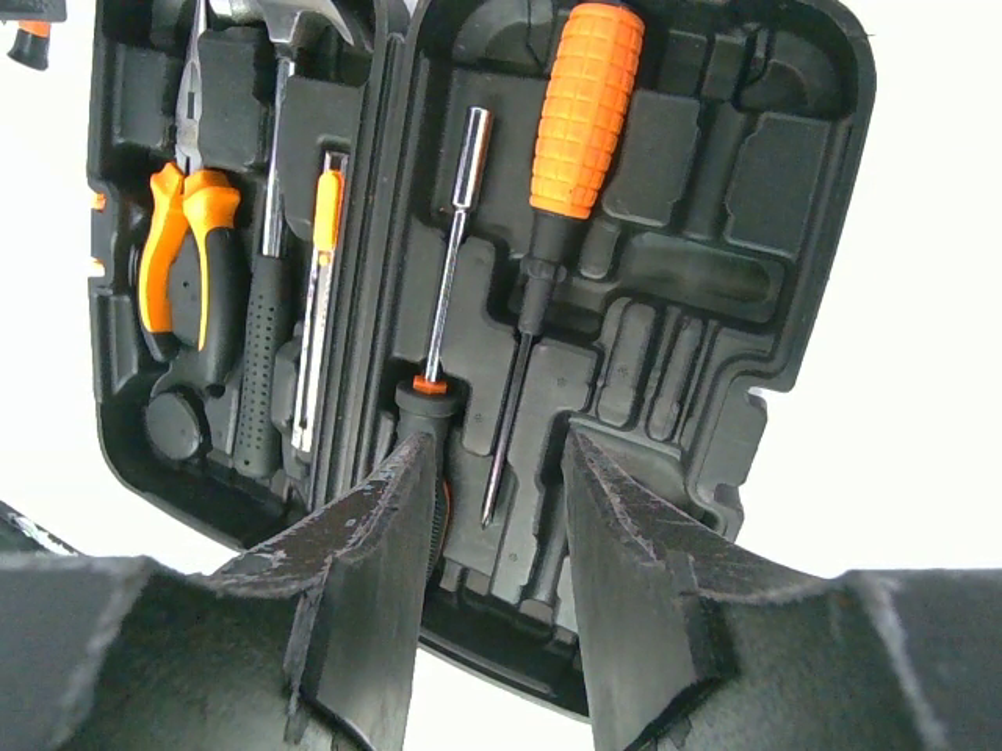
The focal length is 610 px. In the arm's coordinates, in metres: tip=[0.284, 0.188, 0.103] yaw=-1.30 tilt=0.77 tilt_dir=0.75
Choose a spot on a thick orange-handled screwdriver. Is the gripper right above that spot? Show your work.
Thick orange-handled screwdriver: at (584, 108)
Spot straight below the gripper: (580, 382)
Gap right in the image ≈ 0.001 m
Gap up in the image ≈ 0.088 m
Image right, in the arm's axes = (cos(yaw), sin(yaw)) = (cos(-1.30), sin(-1.30)) = (0.267, -0.964)
Image up, in the arm's axes = (-sin(yaw), cos(yaw)) = (0.964, 0.267)
Move = gap right × image right + gap up × image up = 0.001 × (0.267, -0.964) + 0.088 × (0.964, 0.267) = (0.085, 0.023) m
New position = tip + move = (0.284, 0.188) + (0.085, 0.023) = (0.369, 0.211) m
Length of the move = √(0.085² + 0.023²) = 0.088 m
Lined up (within 0.02 m)? 0.088 ≥ 0.02, so no
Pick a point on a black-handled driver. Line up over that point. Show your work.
Black-handled driver: at (448, 280)
Spot straight below the gripper: (580, 382)
Gap right in the image ≈ -0.051 m
Gap up in the image ≈ 0.033 m
Image right, in the arm's axes = (cos(yaw), sin(yaw)) = (cos(-1.30), sin(-1.30)) = (0.267, -0.964)
Image up, in the arm's axes = (-sin(yaw), cos(yaw)) = (0.964, 0.267)
Move = gap right × image right + gap up × image up = -0.051 × (0.267, -0.964) + 0.033 × (0.964, 0.267) = (0.018, 0.058) m
New position = tip + move = (0.284, 0.188) + (0.018, 0.058) = (0.302, 0.246) m
Length of the move = √(0.018² + 0.058²) = 0.061 m
Lined up already (within 0.02 m)? 0.061 ≥ 0.02, so no
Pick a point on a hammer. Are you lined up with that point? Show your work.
Hammer: at (268, 315)
Spot straight below the gripper: (580, 382)
Gap right in the image ≈ -0.139 m
Gap up in the image ≈ 0.016 m
Image right, in the arm's axes = (cos(yaw), sin(yaw)) = (cos(-1.30), sin(-1.30)) = (0.267, -0.964)
Image up, in the arm's axes = (-sin(yaw), cos(yaw)) = (0.964, 0.267)
Move = gap right × image right + gap up × image up = -0.139 × (0.267, -0.964) + 0.016 × (0.964, 0.267) = (-0.022, 0.138) m
New position = tip + move = (0.284, 0.188) + (-0.022, 0.138) = (0.262, 0.326) m
Length of the move = √((-0.022)² + 0.138²) = 0.140 m
Lined up (within 0.02 m)? 0.140 ≥ 0.02, so no
